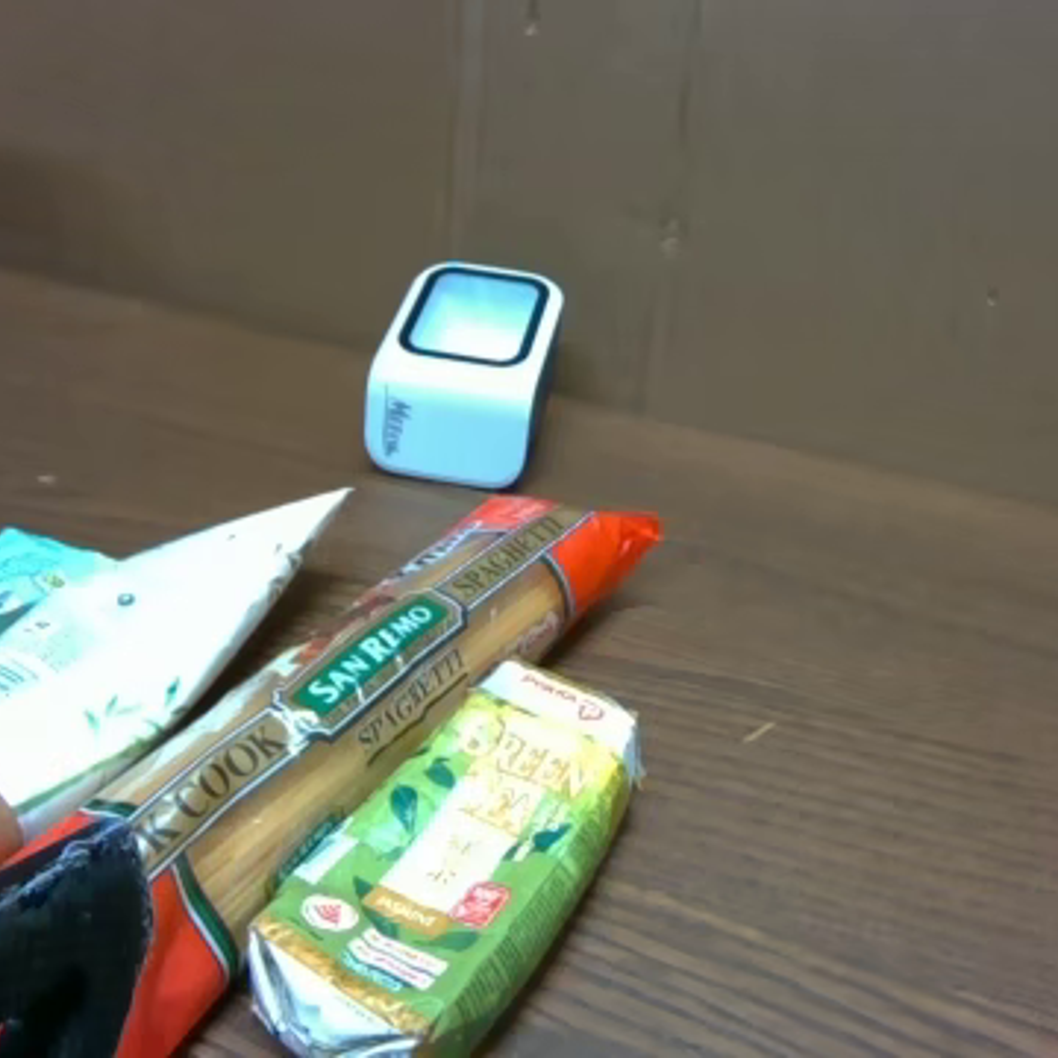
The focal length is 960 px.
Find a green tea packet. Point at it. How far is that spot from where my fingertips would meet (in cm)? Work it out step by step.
Where the fingertips would meet: pixel (601, 875), depth ≈ 9.5 cm
Green tea packet: pixel (412, 921), depth ≈ 24.9 cm
Ahead = object depth - fingertip depth = 24.9 - 9.5 = 15.4 cm
Right of the fingertips ≈ -5.0 cm
Down from the fingertips ≈ 6.9 cm
Distance = √(ahead² + right² + down²) = √(15.4² + (-5.0)² + 6.9²) = 17.6 cm
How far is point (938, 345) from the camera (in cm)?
56.3
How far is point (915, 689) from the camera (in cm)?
40.7
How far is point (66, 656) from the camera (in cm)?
30.3
